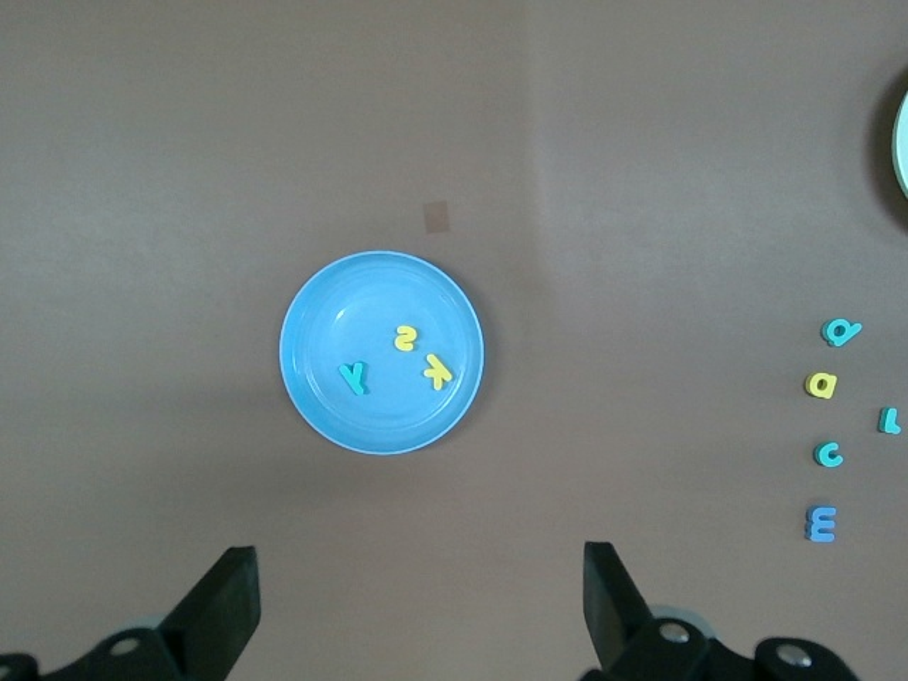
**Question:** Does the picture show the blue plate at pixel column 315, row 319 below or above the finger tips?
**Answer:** above

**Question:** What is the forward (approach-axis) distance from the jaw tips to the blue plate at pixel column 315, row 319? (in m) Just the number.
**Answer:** 0.382

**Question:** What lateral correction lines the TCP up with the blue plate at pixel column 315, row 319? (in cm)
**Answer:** 13.1 to the left

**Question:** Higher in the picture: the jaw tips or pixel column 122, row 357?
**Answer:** pixel column 122, row 357

